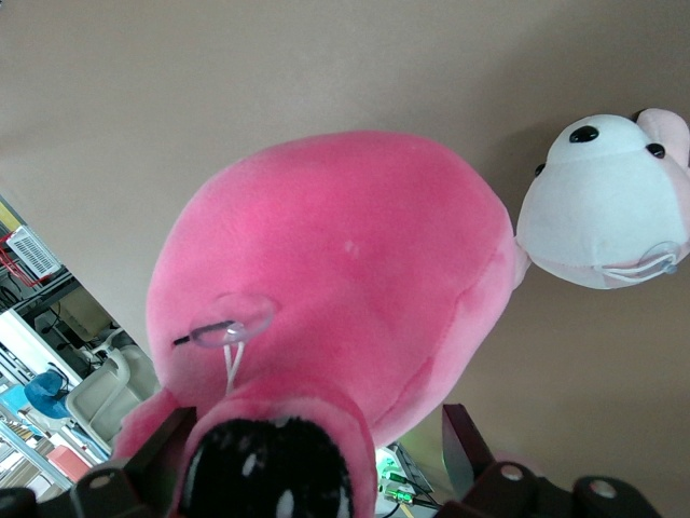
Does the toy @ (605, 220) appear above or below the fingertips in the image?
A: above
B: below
A

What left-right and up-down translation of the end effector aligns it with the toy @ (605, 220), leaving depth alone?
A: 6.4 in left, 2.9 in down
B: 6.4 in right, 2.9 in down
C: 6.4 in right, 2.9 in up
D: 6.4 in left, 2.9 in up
C

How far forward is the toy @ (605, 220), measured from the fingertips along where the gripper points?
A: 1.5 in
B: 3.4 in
B

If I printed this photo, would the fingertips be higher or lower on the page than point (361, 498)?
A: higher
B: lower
A

